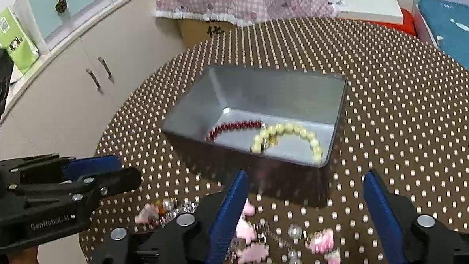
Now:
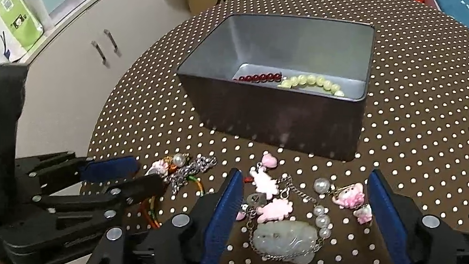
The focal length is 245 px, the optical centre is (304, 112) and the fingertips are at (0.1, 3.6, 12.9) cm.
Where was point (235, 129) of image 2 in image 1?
[218, 177]
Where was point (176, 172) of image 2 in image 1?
[165, 215]
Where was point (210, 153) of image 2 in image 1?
[196, 198]
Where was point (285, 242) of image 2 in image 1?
out of view
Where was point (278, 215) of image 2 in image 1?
[256, 258]
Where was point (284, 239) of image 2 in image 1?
out of view
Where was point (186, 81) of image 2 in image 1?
[169, 136]
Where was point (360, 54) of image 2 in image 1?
[334, 103]
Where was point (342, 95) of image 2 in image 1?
[315, 147]
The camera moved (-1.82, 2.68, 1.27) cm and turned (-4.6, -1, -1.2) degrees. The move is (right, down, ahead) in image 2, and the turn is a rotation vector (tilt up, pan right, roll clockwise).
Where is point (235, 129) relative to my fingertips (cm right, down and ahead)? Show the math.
Match in image 1: (218, 177)
Lens distortion: too large to triangulate
Depth ≈ 20.0 cm
Right of the camera ≈ -5.8 cm
Down from the camera ≈ 1.5 cm
From the fingertips = (right, down, depth) − fingertips = (-5.8, 1.5, 20.0) − (0.1, 3.6, 12.9) = (-5.9, -2.1, 7.1) cm
Would closing now pinch that exact spot? no
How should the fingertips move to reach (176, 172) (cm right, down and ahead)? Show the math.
Match in image 1: (165, 215)
Lens distortion: too large to triangulate
Depth ≈ 18.5 cm
Right of the camera ≈ -11.1 cm
Down from the camera ≈ 5.2 cm
From the fingertips = (right, down, depth) − fingertips = (-11.1, 5.2, 18.5) − (0.1, 3.6, 12.9) = (-11.2, 1.6, 5.6) cm
Would closing now pinch that exact spot? no
